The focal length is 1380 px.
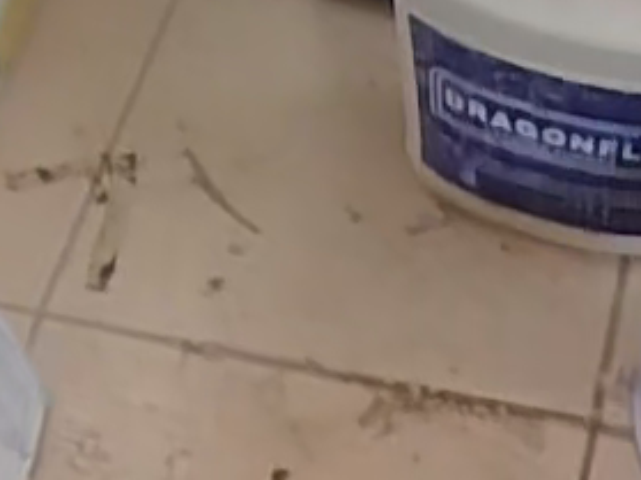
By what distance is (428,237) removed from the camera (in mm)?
780

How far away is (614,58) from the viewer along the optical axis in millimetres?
607

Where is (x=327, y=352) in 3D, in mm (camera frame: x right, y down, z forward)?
(4, 62, 762)

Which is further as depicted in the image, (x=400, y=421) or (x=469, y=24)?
(x=400, y=421)

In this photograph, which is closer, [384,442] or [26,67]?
[384,442]

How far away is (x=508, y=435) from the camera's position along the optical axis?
69.7 cm

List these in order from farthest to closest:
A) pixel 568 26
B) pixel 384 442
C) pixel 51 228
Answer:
pixel 51 228, pixel 384 442, pixel 568 26

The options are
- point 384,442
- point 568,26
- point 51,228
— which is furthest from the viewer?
point 51,228

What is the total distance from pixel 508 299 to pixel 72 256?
0.250 m

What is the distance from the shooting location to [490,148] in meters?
0.700

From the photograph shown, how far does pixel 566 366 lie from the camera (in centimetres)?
74.5

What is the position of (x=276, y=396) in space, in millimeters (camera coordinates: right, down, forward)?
(-23, 83, 743)

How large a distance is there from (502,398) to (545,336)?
5.9 centimetres

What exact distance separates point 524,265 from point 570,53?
17.9cm

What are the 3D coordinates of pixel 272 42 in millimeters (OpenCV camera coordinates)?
(-30, -123, 870)

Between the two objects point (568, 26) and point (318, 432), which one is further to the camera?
point (318, 432)

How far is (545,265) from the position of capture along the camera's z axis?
2.492 ft

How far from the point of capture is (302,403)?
2.421 ft

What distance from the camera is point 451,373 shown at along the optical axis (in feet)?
2.403

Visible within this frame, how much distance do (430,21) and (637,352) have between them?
0.699 ft

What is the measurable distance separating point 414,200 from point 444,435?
148 mm

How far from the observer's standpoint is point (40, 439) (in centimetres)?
73.9

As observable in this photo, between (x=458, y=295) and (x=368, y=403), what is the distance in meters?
0.079
